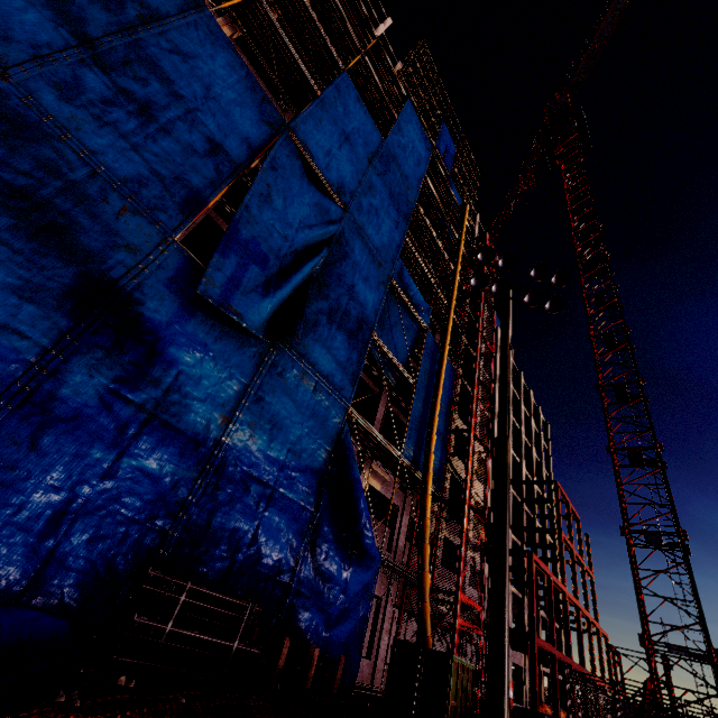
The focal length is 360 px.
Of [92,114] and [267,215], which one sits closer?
[92,114]

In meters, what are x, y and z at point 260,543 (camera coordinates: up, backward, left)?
(-4.95, -9.62, 2.63)

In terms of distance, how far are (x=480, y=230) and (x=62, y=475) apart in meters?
64.8

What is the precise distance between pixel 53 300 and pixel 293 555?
28.4 ft

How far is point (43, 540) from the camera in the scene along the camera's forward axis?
20.7ft

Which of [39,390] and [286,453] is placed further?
[286,453]

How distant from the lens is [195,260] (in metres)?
9.75

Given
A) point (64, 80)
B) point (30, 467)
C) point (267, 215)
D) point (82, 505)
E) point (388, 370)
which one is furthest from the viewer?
point (388, 370)

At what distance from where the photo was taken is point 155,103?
9.73 metres

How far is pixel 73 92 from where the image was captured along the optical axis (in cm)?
814

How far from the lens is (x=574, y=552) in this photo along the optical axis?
30.0 m

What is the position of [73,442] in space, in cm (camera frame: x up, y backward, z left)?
(-161, -691, 549)

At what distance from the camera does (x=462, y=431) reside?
20438 millimetres

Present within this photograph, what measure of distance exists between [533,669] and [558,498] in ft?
47.1

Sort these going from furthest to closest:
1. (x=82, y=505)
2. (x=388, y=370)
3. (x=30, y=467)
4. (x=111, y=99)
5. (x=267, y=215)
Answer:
(x=388, y=370)
(x=267, y=215)
(x=111, y=99)
(x=82, y=505)
(x=30, y=467)

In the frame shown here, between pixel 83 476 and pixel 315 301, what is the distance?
8.64m

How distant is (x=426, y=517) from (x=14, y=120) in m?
16.9

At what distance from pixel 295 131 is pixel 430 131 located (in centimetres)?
3763

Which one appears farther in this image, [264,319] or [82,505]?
[264,319]

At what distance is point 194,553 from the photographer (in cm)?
825

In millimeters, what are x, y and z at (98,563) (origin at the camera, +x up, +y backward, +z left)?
(-3901, -6840, 4970)

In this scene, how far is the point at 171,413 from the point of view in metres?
8.45

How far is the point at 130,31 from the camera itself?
956 centimetres
